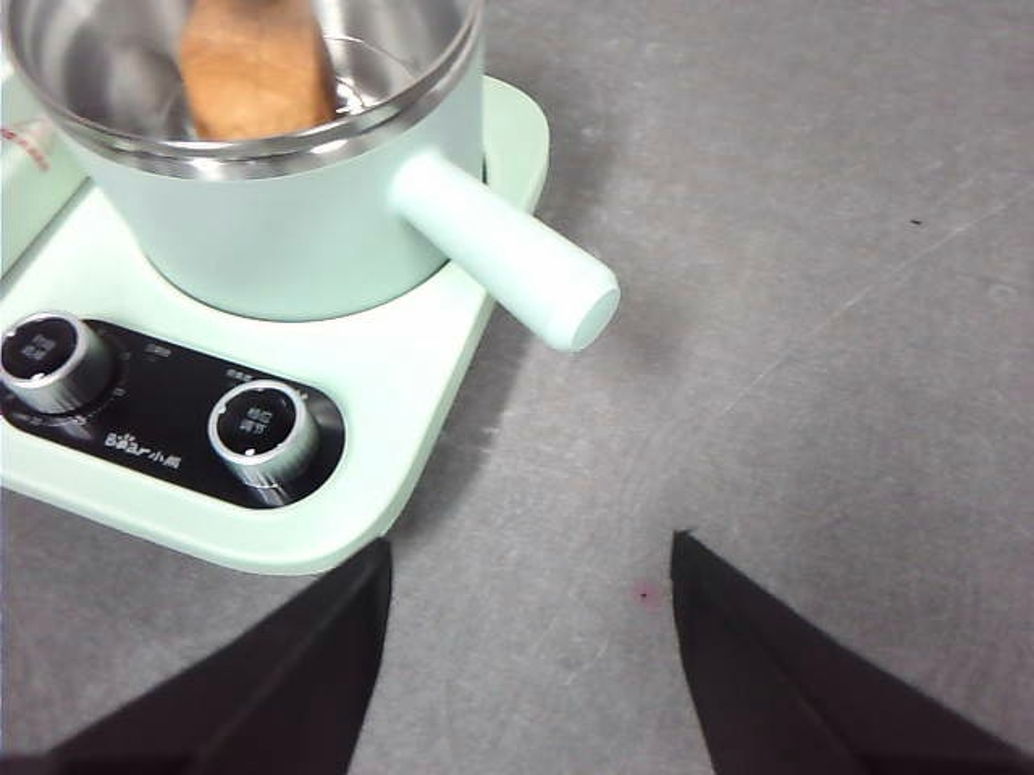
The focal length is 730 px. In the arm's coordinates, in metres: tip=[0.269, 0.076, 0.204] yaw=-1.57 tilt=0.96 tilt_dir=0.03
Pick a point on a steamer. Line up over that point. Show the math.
Steamer: pixel (291, 226)
Where the gripper would land: (544, 735)
Gap right in the image ≈ -0.084 m
Gap up in the image ≈ 0.138 m
Image right, in the arm's axes = (cos(yaw), sin(yaw)) = (cos(-1.57), sin(-1.57)) = (0.001, -1.000)
Image up, in the arm's axes = (-sin(yaw), cos(yaw)) = (1.000, 0.001)
Move = gap right · image right + gap up · image up = -0.084 · (0.001, -1.000) + 0.138 · (1.000, 0.001) = (0.138, 0.084) m
Goal = tip + move = (0.269, 0.076) + (0.138, 0.084) = (0.407, 0.160) m
Length of the move = √(0.138² + 0.084²) = 0.162 m
Lined up before moving (within 0.02 m)? 0.162 ≥ 0.02, so no
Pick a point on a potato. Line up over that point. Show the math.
Potato: pixel (252, 73)
Where the gripper would land: (544, 735)
Gap right in the image ≈ -0.095 m
Gap up in the image ≈ 0.178 m
Image right, in the arm's axes = (cos(yaw), sin(yaw)) = (cos(-1.57), sin(-1.57)) = (0.001, -1.000)
Image up, in the arm's axes = (-sin(yaw), cos(yaw)) = (1.000, 0.001)
Move = gap right · image right + gap up · image up = -0.095 · (0.001, -1.000) + 0.178 · (1.000, 0.001) = (0.178, 0.095) m
Goal = tip + move = (0.269, 0.076) + (0.178, 0.095) = (0.447, 0.171) m
Length of the move = √(0.178² + 0.095²) = 0.202 m
Lined up before moving (within 0.02 m)? 0.202 ≥ 0.02, so no
